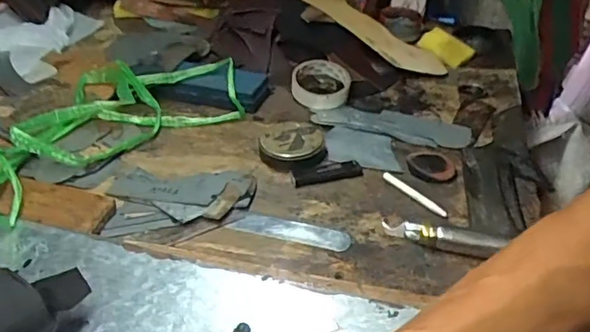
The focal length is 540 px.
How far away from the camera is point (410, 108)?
791mm

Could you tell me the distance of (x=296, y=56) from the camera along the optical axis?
2.939 ft

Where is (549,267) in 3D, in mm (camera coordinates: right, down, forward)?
(156, 62, 333)

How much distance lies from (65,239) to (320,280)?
0.788 ft

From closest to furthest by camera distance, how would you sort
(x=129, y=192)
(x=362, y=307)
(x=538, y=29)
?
1. (x=362, y=307)
2. (x=129, y=192)
3. (x=538, y=29)

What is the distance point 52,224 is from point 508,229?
44.1cm

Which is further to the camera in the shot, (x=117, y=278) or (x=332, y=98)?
(x=332, y=98)

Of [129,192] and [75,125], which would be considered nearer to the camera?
[129,192]

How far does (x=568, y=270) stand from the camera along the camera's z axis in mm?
328

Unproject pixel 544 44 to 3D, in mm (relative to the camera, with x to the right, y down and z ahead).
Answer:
(419, -205, 910)

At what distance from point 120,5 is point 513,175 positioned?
2.474ft

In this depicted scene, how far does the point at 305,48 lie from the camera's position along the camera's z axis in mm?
894

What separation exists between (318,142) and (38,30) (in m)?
0.58

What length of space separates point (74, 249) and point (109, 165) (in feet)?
0.52

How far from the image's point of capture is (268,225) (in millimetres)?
551

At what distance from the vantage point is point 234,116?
28.22 inches

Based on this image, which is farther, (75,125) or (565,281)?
(75,125)

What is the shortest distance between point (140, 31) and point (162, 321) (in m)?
0.68

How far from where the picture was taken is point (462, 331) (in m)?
0.32

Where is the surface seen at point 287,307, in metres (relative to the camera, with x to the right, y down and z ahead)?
(-0.006, 0.115, 0.438)

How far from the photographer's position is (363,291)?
0.45m

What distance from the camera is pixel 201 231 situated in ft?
1.78

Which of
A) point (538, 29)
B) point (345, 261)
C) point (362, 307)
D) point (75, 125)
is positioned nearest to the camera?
point (362, 307)
